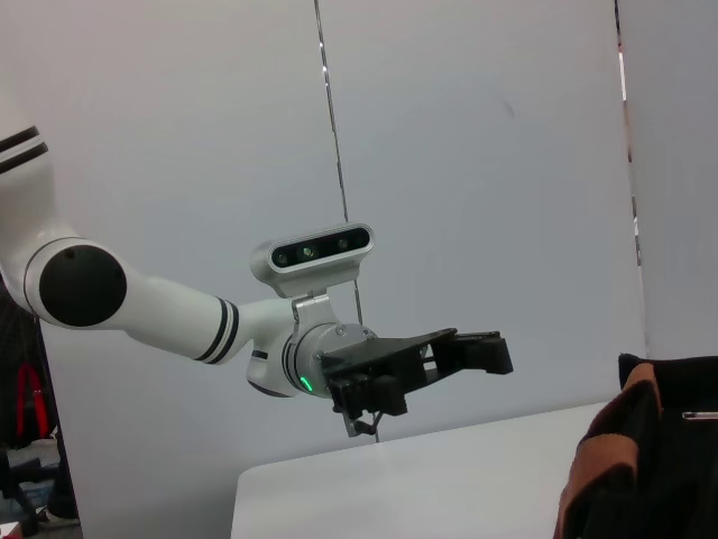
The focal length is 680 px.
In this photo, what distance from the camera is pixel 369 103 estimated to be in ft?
2.894

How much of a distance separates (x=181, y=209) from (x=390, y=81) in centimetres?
31.5

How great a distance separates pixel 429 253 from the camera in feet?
2.997

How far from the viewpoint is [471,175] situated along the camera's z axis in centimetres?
91.3

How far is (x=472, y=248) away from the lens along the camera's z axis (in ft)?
3.027

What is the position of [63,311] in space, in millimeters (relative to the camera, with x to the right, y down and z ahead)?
(-222, 30, 501)

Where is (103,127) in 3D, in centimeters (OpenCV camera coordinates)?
(-32.1, -17.5, 83.6)

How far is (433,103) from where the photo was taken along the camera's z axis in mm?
895

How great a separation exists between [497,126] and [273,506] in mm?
555

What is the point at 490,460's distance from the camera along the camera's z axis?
80.6cm

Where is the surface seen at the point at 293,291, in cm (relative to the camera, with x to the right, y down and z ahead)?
(-6.2, 1.7, 57.4)

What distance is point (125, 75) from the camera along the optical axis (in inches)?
32.82

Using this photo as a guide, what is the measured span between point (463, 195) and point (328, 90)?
226 mm

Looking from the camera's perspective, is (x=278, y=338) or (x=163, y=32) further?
(x=163, y=32)

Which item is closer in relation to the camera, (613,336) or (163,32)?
(163,32)

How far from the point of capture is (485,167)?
91.4cm

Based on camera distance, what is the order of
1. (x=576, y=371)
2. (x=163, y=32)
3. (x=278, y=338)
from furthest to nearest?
(x=576, y=371) > (x=163, y=32) > (x=278, y=338)

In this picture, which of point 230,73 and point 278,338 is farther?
point 230,73

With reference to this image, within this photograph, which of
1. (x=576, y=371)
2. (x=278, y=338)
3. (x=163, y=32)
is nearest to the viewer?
(x=278, y=338)

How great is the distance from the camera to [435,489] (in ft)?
2.451

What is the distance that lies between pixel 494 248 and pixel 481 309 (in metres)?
0.085

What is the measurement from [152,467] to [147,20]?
0.561 meters

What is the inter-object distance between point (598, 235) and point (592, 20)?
28.7 centimetres
